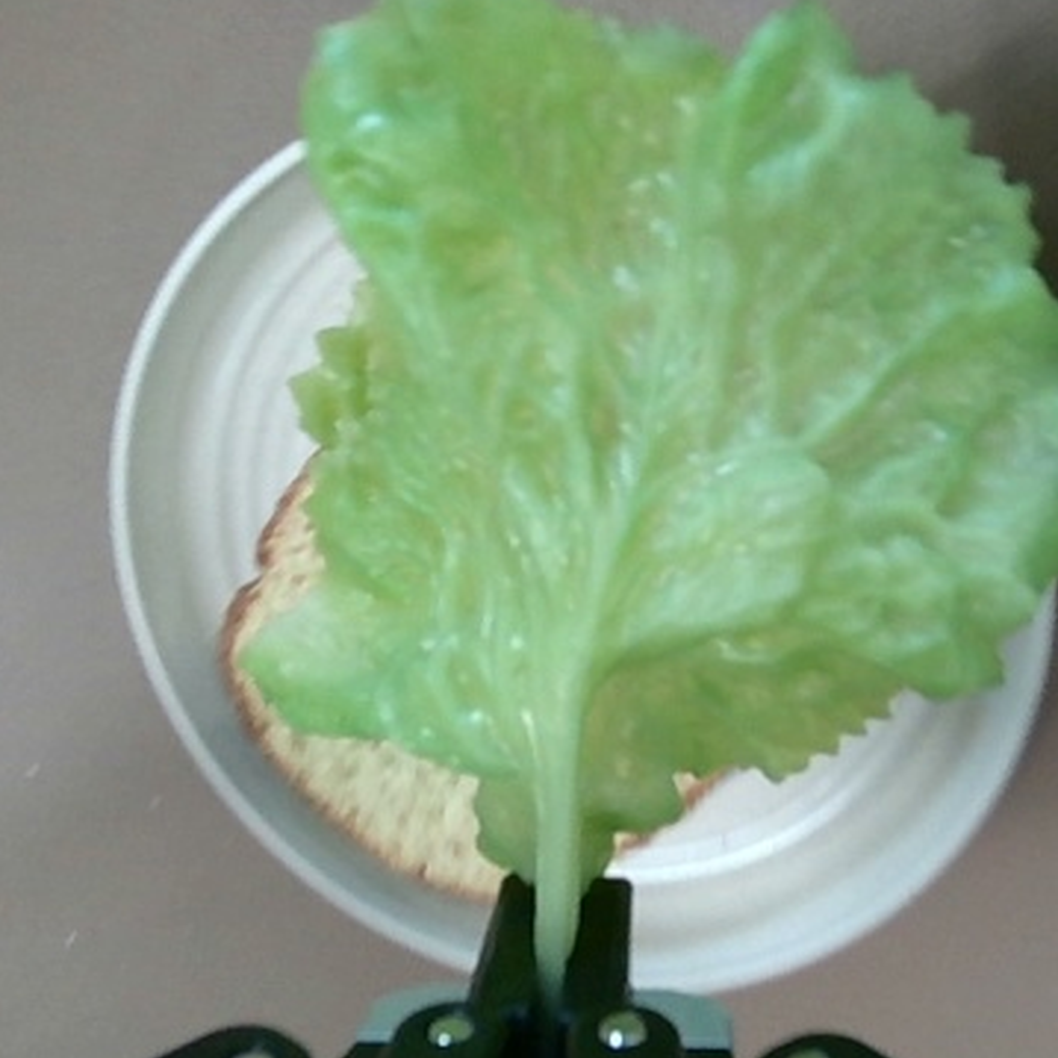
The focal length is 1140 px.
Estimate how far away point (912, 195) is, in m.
0.149
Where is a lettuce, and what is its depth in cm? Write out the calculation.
Pixel: (702, 411)
Edge pixels: (325, 733), (904, 84)
Apparent size = √((904 - 325)² + (733 - 84)²) = 870 px
Physical size ≈ 12.3 cm
Distance from the camera = focal length × physical size / apparent size = 1140 × 12.3 / 870 = 16.1 cm
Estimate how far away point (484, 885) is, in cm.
25.4
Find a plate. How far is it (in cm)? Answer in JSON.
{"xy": [773, 873], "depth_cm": 25.3}
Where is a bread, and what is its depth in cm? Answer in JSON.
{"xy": [408, 808], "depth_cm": 24.9}
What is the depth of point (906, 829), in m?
0.239
